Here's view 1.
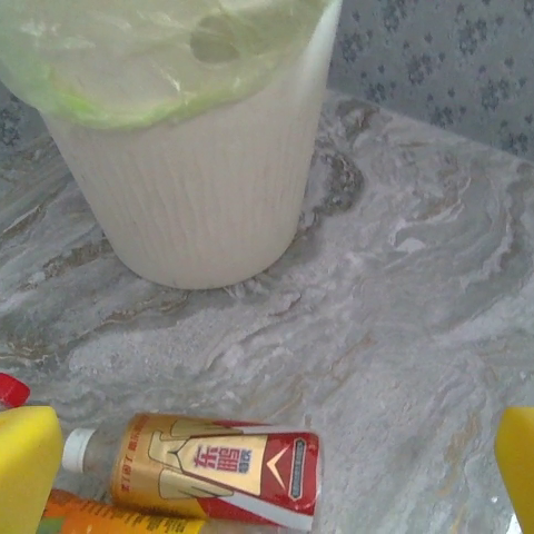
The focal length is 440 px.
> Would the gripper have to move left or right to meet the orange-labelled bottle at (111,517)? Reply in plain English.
With the gripper as reference, the orange-labelled bottle at (111,517) sits to the left.
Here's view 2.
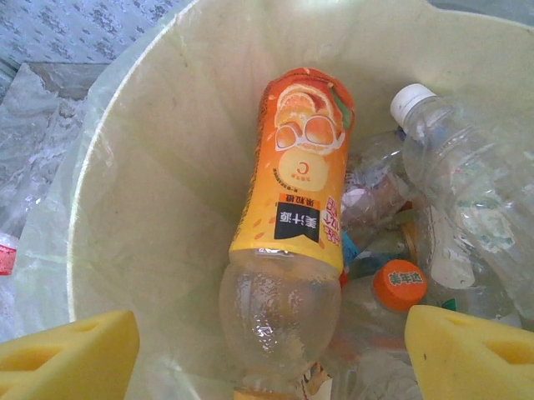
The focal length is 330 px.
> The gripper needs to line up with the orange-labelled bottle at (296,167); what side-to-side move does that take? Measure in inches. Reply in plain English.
The lateral shift required before the jaws line up with the orange-labelled bottle at (296,167) is 0.6 in right.
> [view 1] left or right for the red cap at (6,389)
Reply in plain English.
In the photo, the red cap at (6,389) is found to the left of the gripper.
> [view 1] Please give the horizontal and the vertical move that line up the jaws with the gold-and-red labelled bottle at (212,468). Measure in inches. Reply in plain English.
The alignment correction needed for the gold-and-red labelled bottle at (212,468) in the gripper's own frame is 1.6 in left and 6.7 in down.
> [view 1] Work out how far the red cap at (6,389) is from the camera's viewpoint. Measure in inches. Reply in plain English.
Along the camera's viewing axis, the red cap at (6,389) is 13.0 in out.
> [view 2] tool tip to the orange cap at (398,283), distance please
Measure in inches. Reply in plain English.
The separation between the fingertips and the orange cap at (398,283) measures 5.6 in.
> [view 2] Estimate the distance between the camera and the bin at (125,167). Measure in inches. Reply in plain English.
Seen from the camera, the bin at (125,167) lies at a depth of 6.5 in.
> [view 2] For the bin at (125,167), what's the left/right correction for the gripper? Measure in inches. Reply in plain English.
To be in line with the bin at (125,167), the fingertips should slide 2.9 in left.
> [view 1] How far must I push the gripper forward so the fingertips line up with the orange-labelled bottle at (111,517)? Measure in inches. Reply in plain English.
The orange-labelled bottle at (111,517) lies ahead of the gripper tips, along the gripper axis, by 4.4 in.
